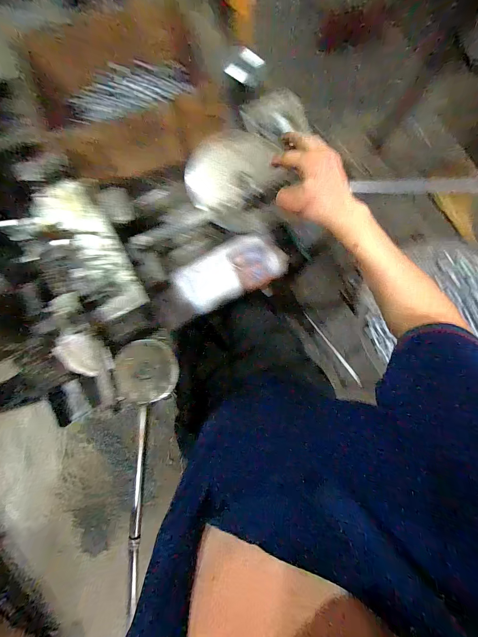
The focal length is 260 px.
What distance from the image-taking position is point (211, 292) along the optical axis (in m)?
0.599

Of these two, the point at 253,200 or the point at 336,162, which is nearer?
the point at 336,162

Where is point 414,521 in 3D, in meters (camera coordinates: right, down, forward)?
(0.262, 0.303, 0.389)

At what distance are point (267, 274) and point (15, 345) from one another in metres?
0.511

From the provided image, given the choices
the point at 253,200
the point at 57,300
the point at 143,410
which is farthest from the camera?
the point at 253,200

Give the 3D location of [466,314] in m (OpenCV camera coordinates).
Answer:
(0.566, -0.011, 0.647)

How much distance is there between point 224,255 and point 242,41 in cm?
60.1

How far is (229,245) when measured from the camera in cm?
56.4

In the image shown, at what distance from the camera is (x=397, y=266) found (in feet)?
1.069

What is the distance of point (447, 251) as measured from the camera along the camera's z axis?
2.153 ft

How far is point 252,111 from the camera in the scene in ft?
2.003

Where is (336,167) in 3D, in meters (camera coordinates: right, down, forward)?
(0.117, -0.181, 0.312)

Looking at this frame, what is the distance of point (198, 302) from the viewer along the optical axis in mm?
596

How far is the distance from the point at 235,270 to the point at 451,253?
21.51 inches

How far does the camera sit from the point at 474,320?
0.645 m

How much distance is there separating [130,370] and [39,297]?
0.221 meters

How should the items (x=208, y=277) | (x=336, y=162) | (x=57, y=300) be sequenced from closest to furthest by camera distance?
(x=336, y=162), (x=57, y=300), (x=208, y=277)

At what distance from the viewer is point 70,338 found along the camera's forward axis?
1.835 feet

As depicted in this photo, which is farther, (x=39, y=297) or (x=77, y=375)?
(x=77, y=375)

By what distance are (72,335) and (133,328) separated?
222 millimetres

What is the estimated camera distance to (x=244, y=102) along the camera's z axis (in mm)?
603

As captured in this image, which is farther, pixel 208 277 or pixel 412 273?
pixel 208 277

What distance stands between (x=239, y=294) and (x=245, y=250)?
101 millimetres
